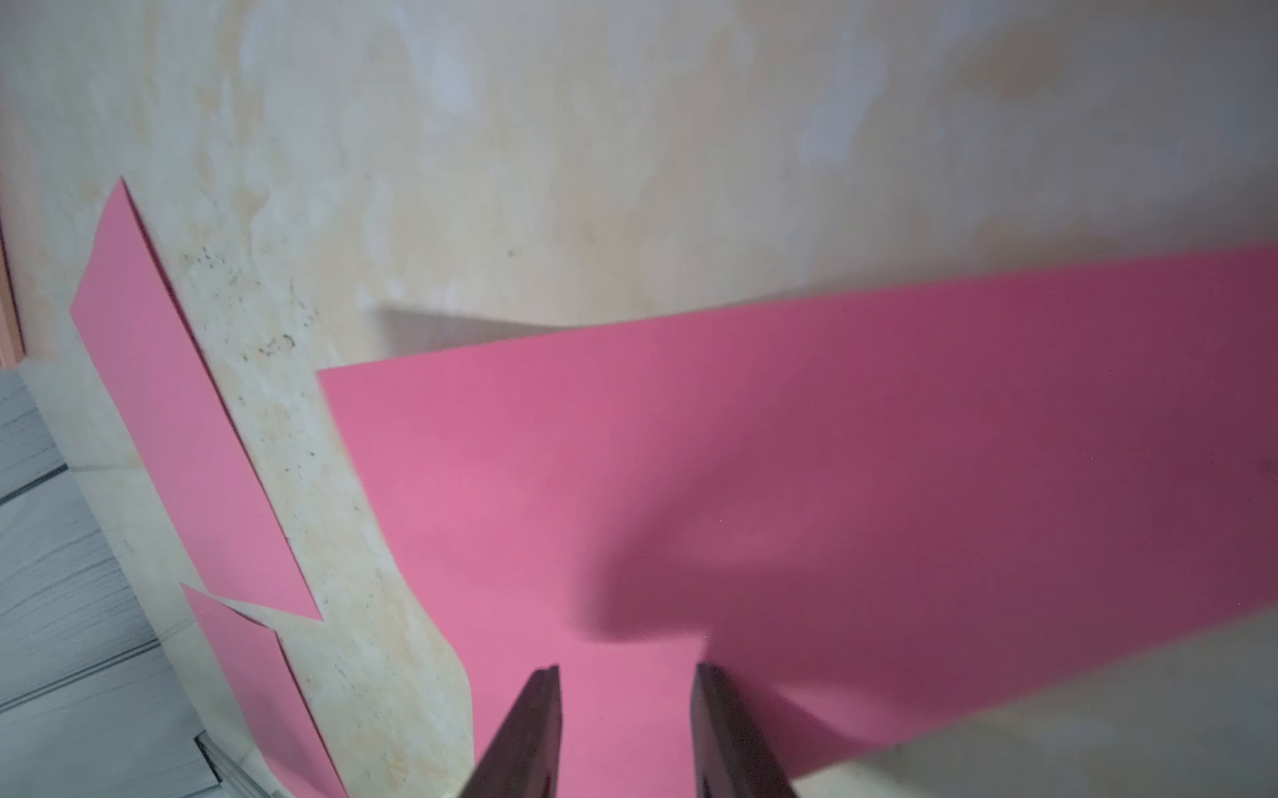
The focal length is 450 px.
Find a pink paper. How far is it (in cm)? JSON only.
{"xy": [912, 500], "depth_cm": 6.4}
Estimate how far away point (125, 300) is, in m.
0.22
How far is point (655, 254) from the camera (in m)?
0.07
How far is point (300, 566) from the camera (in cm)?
20.6
